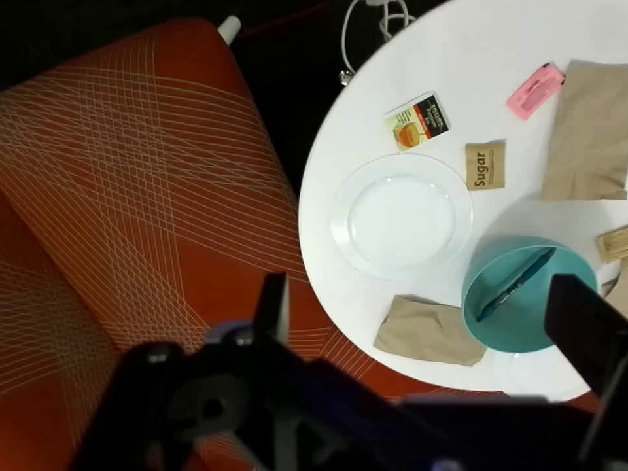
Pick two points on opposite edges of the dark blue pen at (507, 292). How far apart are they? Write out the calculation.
Real span ≈ 14.2 cm
Endpoints: (477, 321), (554, 248)
Span in the image = sqrt((554 - 477)^2 + (321 - 248)^2) = 106 px
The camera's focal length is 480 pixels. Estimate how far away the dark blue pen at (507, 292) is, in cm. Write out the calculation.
Depth = focal length * real span / span in the image = 480 * 14.2 / 106 = 64.3 cm
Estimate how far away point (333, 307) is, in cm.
70.6
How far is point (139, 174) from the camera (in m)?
0.897
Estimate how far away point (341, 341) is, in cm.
91.8
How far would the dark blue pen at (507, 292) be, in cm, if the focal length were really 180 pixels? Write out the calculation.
Depth = focal length * real span / span in the image = 180 * 14.2 / 106 = 24.1 cm
